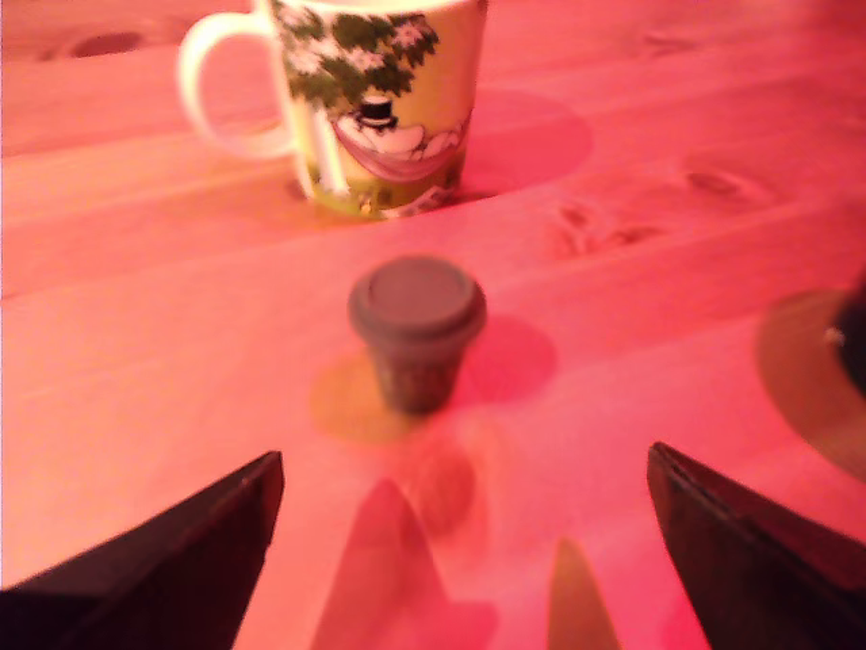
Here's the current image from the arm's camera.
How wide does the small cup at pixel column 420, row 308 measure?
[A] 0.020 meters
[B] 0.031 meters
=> [B] 0.031 meters
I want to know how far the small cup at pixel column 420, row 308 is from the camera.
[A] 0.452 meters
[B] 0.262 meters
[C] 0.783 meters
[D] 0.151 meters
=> [D] 0.151 meters
